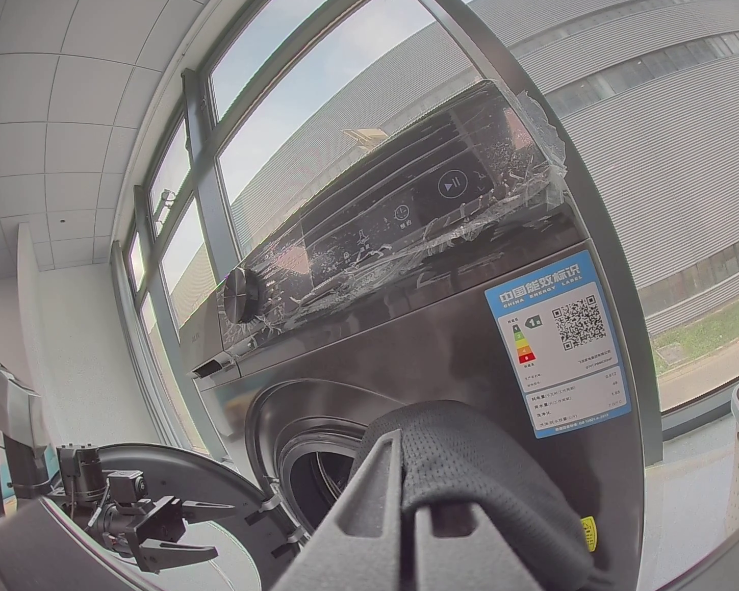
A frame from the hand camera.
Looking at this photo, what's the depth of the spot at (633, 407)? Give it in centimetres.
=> 11.0 centimetres
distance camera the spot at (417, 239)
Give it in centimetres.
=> 16.1 centimetres
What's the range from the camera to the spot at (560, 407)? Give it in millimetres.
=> 136 millimetres
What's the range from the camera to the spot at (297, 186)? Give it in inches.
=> 45.5 inches
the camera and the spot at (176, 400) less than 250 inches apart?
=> yes
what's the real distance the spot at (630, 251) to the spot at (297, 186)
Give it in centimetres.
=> 126.6 centimetres
